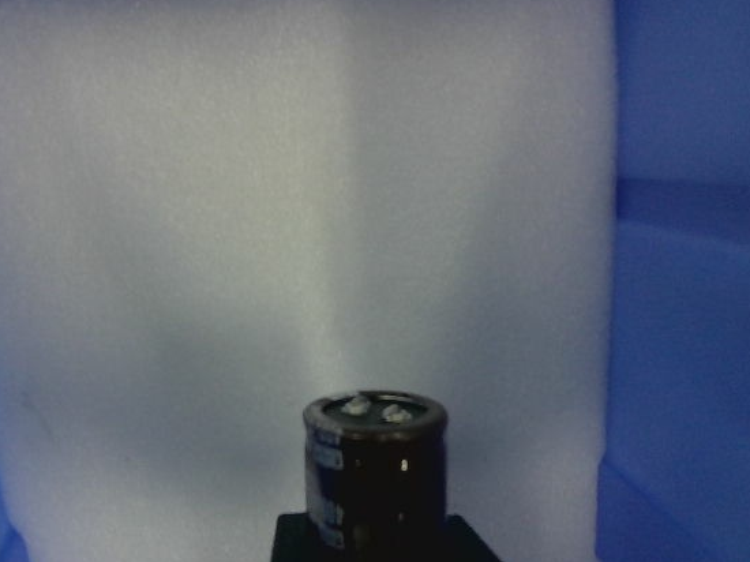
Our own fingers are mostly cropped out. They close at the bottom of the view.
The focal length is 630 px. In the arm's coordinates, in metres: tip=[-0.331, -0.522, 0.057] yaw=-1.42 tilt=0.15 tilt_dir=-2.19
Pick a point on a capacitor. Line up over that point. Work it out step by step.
Capacitor: at (375, 480)
Going straight down, the gripper lands at: (350, 478)
Gap right in the picture: about -0.005 m (as if seen from straight overhead; perspective puts the point's pixel right of the landing spot)
Gap up in the picture: about 0.034 m
Picture right, in the arm's axes = (cos(yaw), sin(yaw)) = (cos(-1.42), sin(-1.42)) = (0.150, -0.989)
Picture up, in the arm's axes = (-sin(yaw), cos(yaw)) = (0.989, 0.150)
Move = gap right * picture right + gap up * picture up = -0.005 * (0.150, -0.989) + 0.034 * (0.989, 0.150) = (0.033, 0.010) m
Goal = tip + move = (-0.331, -0.522) + (0.033, 0.010) = (-0.298, -0.512) m
Length of the move = sqrt(0.033^2 + 0.010^2) = 0.034 m
Lined up before moving (within 0.02 m)? 0.034 >= 0.02, so no
